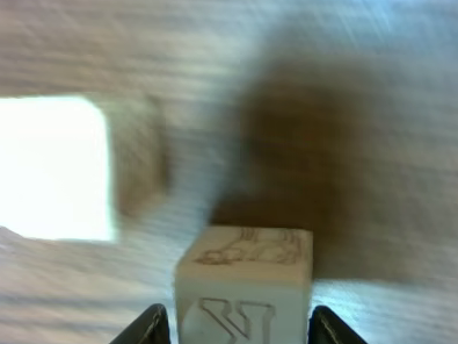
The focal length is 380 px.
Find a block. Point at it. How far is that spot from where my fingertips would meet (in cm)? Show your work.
Where the fingertips would meet: pixel (236, 326), depth ≈ 9.5 cm
Block: pixel (244, 270), depth ≈ 8.3 cm
Ahead = object depth − fingertip depth = 8.3 − 9.5 = -1.2 cm
Right of the fingertips ≈ 0.2 cm
Down from the fingertips ≈ -1.7 cm
Distance = √(ahead² + right² + down²) = √((-1.2)² + 0.2² + (-1.7)²) = 2.1 cm
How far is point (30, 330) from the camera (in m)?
0.139
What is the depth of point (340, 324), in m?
0.080
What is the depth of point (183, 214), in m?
0.113
